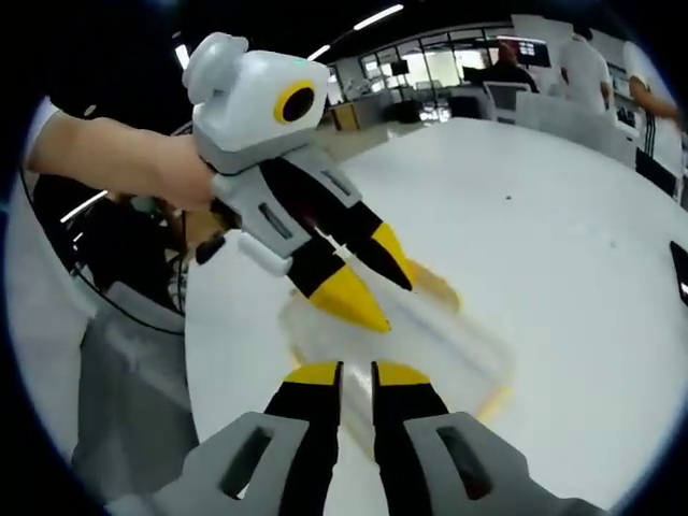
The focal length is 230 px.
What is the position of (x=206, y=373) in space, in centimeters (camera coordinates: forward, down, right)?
(24.6, 15.8, -20.7)

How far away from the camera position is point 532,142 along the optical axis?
1.525 feet

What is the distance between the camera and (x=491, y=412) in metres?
0.133

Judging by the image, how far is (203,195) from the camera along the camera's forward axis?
0.120 metres

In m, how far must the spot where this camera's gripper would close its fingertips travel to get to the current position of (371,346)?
0.097

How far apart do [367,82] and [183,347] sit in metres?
5.938

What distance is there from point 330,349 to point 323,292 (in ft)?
0.448

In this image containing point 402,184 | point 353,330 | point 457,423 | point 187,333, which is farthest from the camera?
point 402,184

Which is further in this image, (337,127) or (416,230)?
(337,127)

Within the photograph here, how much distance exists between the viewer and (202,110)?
8.4cm

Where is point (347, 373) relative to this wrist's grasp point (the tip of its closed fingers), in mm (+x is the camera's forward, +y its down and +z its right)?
(77, 54, -17)

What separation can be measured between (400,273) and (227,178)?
12.5 cm

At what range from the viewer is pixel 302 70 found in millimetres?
80

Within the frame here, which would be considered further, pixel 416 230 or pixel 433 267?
pixel 416 230

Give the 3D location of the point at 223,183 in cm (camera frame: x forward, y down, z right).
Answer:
(10.6, -4.4, -7.2)

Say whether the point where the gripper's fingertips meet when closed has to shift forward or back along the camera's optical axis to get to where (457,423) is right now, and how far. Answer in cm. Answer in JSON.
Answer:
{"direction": "back", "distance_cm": 7.6}

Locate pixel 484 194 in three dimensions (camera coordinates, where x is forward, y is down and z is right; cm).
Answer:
(34.3, -12.0, 23.1)

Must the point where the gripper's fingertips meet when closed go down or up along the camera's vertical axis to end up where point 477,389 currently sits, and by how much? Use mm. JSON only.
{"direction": "down", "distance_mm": 55}

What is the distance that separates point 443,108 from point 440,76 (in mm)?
837

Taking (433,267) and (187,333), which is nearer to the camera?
(433,267)

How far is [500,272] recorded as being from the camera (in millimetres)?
227

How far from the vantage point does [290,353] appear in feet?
0.788

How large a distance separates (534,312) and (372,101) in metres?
5.431

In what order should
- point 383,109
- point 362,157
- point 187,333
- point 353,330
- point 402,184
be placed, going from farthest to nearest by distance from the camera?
point 383,109 > point 362,157 > point 402,184 > point 187,333 > point 353,330

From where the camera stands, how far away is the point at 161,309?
1.051ft

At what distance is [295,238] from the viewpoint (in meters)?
0.119

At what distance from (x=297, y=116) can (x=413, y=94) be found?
5489 mm
